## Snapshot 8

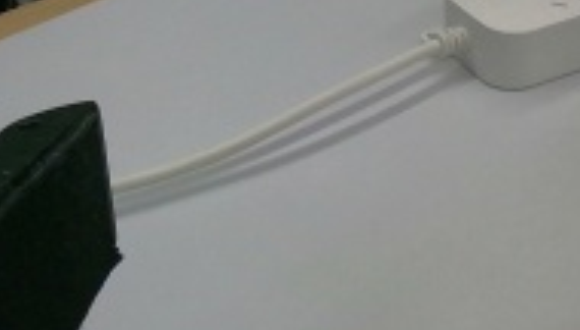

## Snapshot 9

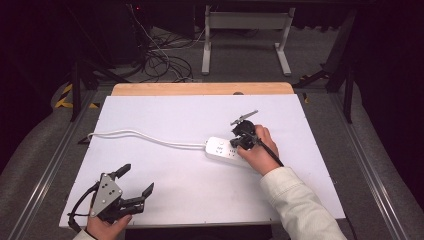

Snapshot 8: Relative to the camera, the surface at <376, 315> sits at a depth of 0.23 m.
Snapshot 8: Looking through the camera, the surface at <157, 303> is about 0.25 m away.
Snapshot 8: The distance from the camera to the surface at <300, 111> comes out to 0.31 m.
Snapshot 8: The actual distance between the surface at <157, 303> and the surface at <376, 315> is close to 0.08 m.
